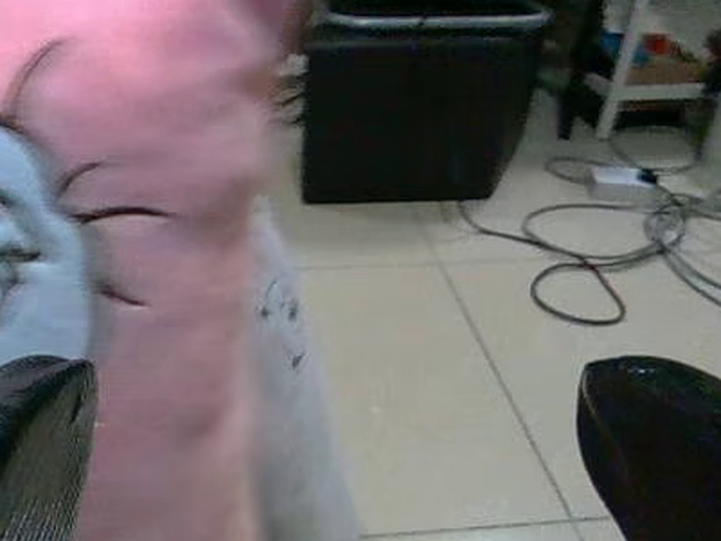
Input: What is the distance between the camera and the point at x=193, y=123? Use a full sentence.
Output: Measured from the camera, the point at x=193, y=123 is 21.7 centimeters away.
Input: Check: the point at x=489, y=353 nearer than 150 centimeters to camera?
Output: Yes
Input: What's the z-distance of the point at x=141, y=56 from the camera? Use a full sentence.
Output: From the look of it, the point at x=141, y=56 is 21.0 centimeters from the camera.
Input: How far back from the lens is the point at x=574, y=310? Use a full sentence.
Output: The estimated depth of the point at x=574, y=310 from the camera is 120.0 centimeters.
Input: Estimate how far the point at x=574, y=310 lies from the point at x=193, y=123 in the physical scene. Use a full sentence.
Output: The distance of the point at x=193, y=123 from the point at x=574, y=310 is about 106.0 centimeters.
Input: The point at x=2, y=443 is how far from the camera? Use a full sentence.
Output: The point at x=2, y=443 has a depth from the camera of 6.7 centimeters.
